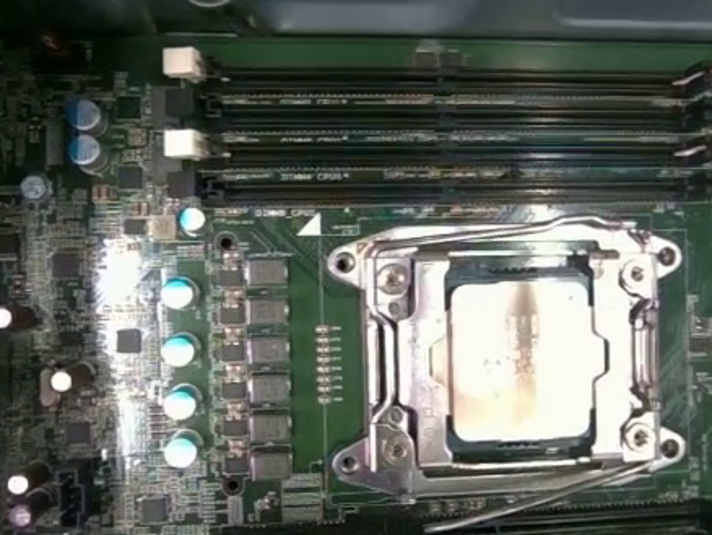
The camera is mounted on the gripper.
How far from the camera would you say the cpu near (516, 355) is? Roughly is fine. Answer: approx. 18 centimeters
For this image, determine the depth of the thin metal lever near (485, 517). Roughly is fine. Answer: approx. 18 centimeters
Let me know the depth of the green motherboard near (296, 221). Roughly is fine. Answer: approx. 18 centimeters
